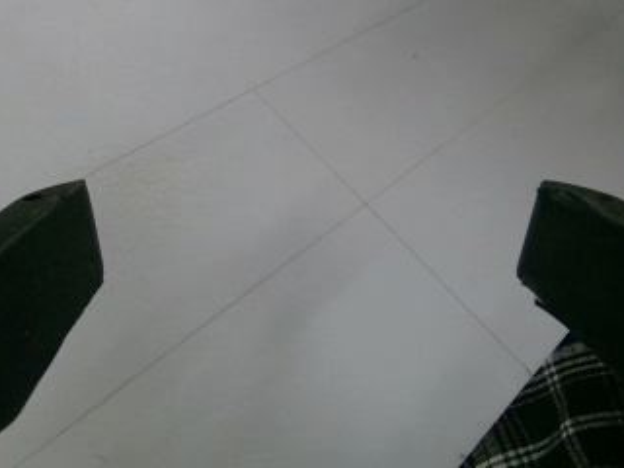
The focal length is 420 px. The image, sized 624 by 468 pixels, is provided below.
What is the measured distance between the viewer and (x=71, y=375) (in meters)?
0.158

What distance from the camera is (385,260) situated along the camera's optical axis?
207mm

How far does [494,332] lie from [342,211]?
91mm

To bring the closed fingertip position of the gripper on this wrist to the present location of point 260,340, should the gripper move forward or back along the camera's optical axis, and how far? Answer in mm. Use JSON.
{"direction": "forward", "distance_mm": 71}

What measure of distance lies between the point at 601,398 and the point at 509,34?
0.238 meters

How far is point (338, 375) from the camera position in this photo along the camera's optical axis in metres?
0.179

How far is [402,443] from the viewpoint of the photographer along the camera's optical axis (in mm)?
172

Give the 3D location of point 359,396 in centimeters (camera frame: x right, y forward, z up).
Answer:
(1.9, 17.7, -6.8)

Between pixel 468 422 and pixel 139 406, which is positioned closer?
pixel 139 406

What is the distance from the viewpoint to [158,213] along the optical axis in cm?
19.5

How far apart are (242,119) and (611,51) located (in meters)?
0.271

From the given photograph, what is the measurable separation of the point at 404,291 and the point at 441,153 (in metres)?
0.088

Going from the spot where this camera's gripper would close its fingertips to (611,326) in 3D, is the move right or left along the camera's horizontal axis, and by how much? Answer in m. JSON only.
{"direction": "right", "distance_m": 0.054}

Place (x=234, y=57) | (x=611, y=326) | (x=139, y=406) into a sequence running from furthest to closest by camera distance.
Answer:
(x=234, y=57) > (x=139, y=406) > (x=611, y=326)

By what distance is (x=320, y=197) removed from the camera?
0.708ft

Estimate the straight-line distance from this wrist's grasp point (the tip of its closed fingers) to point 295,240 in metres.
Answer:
0.095

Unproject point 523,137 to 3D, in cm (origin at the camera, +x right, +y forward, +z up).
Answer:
(12.5, 26.0, 5.7)

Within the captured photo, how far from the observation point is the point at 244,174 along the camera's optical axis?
0.214 meters

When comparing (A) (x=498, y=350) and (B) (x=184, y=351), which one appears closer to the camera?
(B) (x=184, y=351)

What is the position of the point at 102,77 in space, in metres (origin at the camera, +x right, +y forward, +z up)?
(-0.115, 0.224, 0.086)

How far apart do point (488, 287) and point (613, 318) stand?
0.141 m

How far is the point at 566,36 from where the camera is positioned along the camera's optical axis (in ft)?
1.021

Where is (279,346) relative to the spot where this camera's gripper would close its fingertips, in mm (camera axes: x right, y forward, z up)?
(-11, 72, -52)

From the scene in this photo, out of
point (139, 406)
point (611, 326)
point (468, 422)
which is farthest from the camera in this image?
point (468, 422)

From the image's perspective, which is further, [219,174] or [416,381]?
[219,174]

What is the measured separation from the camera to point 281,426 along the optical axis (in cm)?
16.6

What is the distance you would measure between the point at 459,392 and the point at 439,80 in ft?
0.603
